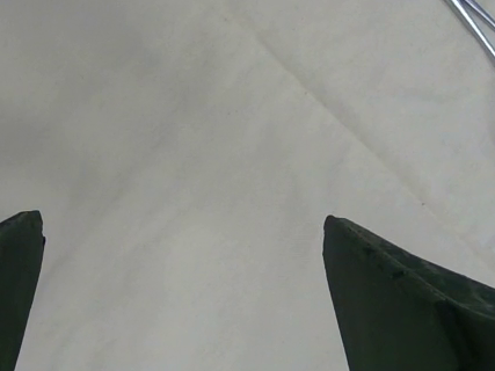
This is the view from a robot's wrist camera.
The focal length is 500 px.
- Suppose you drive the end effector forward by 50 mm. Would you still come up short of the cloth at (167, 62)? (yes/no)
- yes
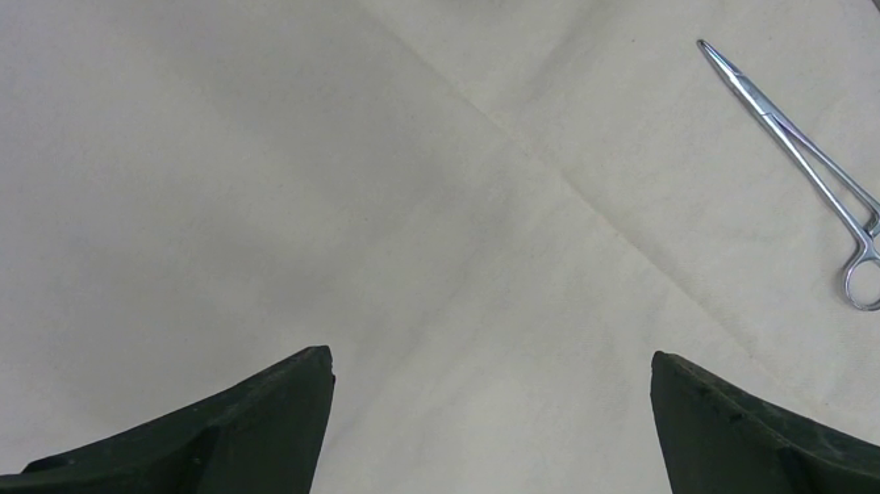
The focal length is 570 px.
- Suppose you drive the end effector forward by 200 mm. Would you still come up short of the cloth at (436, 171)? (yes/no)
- no
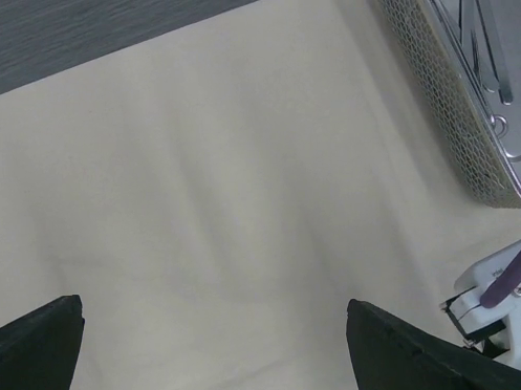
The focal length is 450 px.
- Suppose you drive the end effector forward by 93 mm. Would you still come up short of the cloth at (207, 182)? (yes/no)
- yes
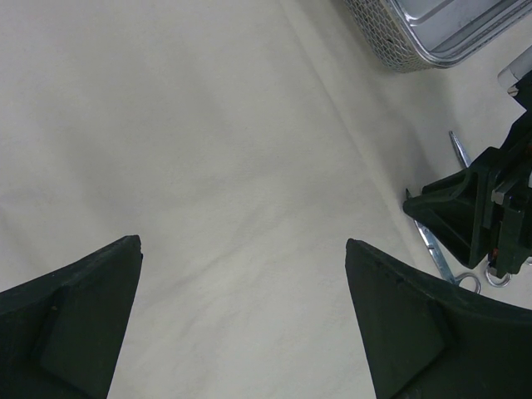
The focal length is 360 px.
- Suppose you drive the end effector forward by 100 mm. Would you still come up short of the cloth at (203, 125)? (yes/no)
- yes
